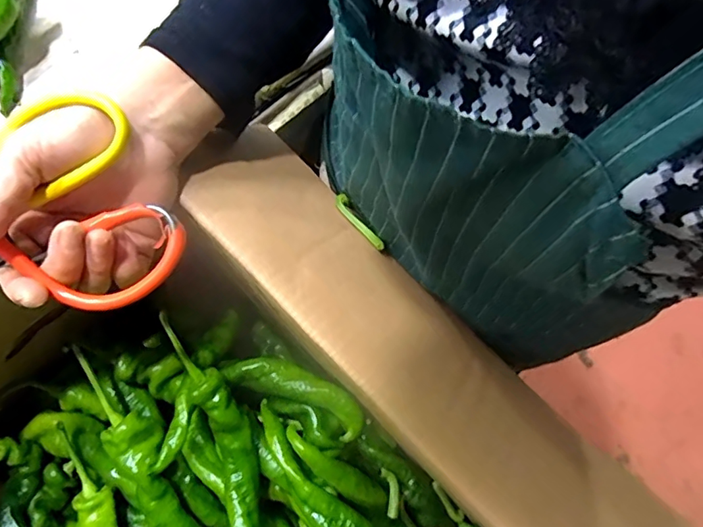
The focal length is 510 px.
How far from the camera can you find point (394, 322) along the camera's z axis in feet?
1.16

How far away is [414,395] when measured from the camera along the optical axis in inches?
12.47

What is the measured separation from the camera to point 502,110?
0.24m

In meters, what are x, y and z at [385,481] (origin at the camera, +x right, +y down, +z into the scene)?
(0.025, 0.170, 0.397)

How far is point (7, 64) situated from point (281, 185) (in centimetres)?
29.7

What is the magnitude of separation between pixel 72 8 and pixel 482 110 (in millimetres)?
448

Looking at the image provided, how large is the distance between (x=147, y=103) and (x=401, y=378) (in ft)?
0.73

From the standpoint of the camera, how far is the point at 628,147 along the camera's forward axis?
0.16 metres

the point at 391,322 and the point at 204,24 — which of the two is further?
the point at 391,322

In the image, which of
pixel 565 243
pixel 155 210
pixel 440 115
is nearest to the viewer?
pixel 440 115

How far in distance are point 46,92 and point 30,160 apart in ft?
0.91

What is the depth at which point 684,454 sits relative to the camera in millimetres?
1250

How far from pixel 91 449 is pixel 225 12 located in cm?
37.3

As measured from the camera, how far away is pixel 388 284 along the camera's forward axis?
1.241 ft

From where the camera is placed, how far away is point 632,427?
128.1cm

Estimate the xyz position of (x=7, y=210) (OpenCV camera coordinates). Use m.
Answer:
(-0.172, -0.027, 0.241)

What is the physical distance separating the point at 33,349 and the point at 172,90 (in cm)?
27.3

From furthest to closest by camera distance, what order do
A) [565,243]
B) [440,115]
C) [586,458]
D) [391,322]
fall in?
[586,458]
[391,322]
[565,243]
[440,115]

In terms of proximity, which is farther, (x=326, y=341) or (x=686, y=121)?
(x=326, y=341)

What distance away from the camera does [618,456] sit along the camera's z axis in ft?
4.11

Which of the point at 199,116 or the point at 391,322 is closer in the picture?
the point at 199,116

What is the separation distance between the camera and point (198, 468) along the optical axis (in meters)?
0.41

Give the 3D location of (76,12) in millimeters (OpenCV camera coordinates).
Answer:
(-272, -248, 487)
